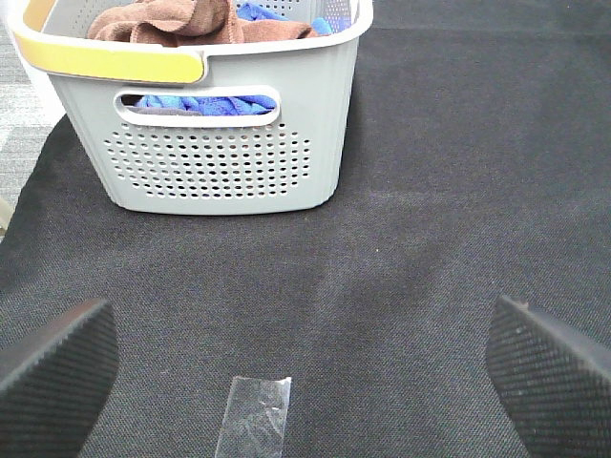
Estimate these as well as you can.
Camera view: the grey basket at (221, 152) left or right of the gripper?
Left
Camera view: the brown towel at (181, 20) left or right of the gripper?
Left
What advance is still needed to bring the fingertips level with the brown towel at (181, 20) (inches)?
Around 14.0 inches
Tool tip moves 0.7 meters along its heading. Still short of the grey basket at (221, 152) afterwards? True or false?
False
